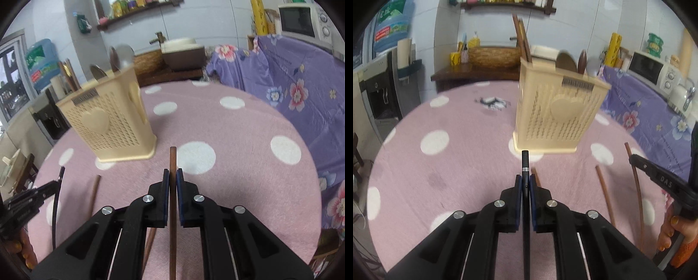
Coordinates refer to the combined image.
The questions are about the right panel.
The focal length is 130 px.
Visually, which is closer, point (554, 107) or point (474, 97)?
point (554, 107)

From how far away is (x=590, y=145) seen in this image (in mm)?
295

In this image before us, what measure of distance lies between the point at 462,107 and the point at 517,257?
14.25 inches

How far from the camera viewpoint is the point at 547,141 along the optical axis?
0.235 meters

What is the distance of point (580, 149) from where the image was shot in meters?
0.278

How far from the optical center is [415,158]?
7.29 inches

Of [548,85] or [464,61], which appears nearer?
[548,85]

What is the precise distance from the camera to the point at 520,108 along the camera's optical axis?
195mm

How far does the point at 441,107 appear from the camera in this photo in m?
0.319

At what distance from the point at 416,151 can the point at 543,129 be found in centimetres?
24.9

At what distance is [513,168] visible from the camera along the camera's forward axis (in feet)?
0.709

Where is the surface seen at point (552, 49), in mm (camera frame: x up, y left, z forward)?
(515, -144, 565)

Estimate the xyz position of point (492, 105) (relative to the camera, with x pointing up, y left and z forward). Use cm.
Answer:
(11.1, 9.5, 35.5)

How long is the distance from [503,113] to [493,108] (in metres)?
0.038

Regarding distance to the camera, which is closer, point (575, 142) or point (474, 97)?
point (575, 142)

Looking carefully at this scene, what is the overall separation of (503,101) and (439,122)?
0.198 meters

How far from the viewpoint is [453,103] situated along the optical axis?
13.38 inches
